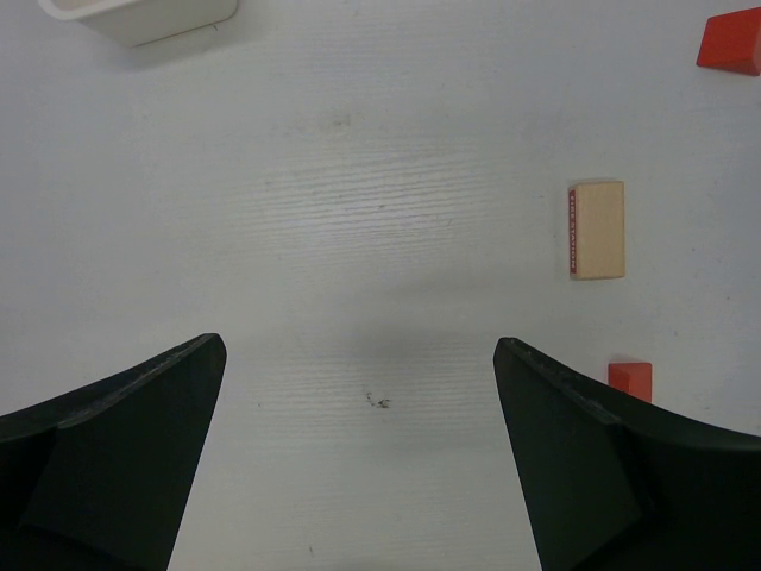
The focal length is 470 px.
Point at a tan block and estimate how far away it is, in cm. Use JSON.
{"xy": [596, 202], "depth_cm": 28.1}
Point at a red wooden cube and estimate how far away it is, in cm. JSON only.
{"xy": [730, 48], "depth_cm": 27.3}
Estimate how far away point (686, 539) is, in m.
0.06
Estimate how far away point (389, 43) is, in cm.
29.3
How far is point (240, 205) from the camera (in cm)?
30.6
